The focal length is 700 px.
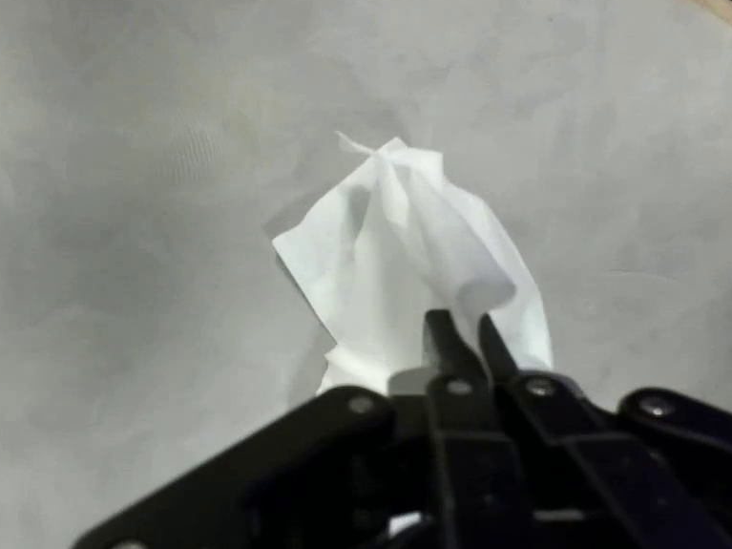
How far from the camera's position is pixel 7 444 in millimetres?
229

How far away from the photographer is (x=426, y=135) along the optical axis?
265mm

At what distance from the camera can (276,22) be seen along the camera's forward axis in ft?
0.794

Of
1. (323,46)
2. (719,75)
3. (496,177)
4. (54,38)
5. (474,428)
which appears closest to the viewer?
(474,428)

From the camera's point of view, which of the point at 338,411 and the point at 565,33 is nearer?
the point at 338,411

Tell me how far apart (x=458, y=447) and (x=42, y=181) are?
17.8cm

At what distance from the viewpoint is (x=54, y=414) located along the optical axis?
0.233m

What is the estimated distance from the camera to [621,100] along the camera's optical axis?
29.0 centimetres

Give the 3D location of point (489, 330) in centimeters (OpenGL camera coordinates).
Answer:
(2.7, -1.2, -15.5)

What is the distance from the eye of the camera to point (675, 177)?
0.303 metres

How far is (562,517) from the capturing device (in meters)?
0.099

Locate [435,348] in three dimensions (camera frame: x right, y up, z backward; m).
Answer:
(0.015, -0.016, -0.151)

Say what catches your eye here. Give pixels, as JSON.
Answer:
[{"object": "white tissue", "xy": [385, 258]}]

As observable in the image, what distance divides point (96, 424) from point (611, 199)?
21.8 cm

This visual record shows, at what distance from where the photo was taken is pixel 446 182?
0.212 metres

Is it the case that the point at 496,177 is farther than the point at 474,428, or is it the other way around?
the point at 496,177

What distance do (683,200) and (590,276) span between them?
0.054m

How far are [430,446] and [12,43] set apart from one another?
0.628ft
